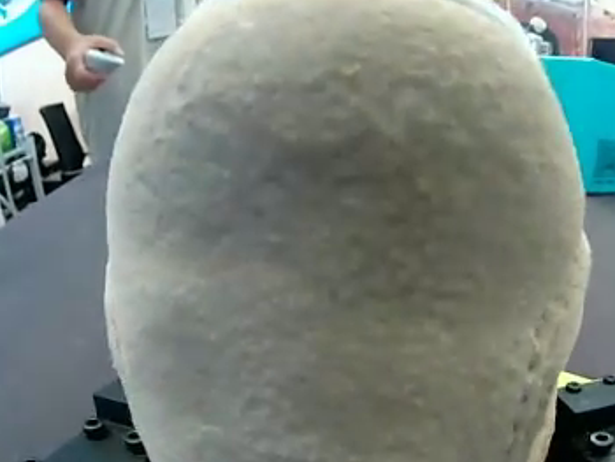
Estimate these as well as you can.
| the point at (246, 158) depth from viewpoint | 44 millimeters |
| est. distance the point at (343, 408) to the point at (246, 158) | 33 millimeters |
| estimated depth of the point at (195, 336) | 47 millimeters |
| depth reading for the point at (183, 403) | 48 millimeters |
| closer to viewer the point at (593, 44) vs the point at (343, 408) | The point at (343, 408) |
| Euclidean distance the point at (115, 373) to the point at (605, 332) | 234 millimeters |
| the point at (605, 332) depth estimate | 133 millimeters |
